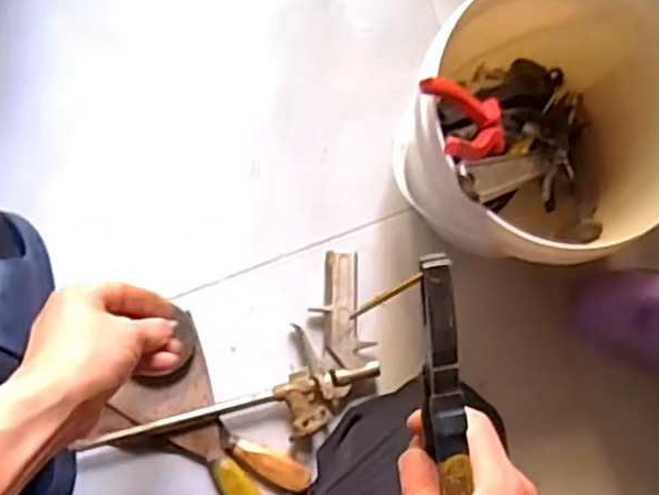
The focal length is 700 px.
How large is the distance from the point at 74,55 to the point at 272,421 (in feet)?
1.390

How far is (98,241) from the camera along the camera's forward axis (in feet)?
2.393

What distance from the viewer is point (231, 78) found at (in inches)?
29.63

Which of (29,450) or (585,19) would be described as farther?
(585,19)

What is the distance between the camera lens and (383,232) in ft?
2.392

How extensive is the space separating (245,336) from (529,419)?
30.0 cm

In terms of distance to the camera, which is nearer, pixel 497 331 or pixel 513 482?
pixel 513 482

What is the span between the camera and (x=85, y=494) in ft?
2.220

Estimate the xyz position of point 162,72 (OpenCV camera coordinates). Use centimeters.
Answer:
(-17.0, -17.8, 76.0)

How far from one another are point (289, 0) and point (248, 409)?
41.9cm

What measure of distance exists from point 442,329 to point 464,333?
39.4 cm

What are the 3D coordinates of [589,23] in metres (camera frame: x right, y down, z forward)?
(0.232, -0.198, 0.631)

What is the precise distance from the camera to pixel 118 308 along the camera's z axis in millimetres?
521

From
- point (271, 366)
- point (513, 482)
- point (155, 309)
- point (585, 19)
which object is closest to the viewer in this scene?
point (513, 482)

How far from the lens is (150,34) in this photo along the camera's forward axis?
761mm

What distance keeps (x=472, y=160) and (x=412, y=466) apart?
0.245 metres

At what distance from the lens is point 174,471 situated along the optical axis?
675 millimetres

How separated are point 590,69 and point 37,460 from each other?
0.573 metres

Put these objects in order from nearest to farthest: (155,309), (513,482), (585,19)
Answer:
(513,482)
(155,309)
(585,19)

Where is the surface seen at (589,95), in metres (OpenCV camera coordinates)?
(0.257, -0.149, 0.692)

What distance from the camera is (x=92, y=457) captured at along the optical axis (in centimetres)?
68.3

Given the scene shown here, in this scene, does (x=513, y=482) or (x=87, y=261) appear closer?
(x=513, y=482)

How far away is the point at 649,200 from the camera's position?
573 millimetres
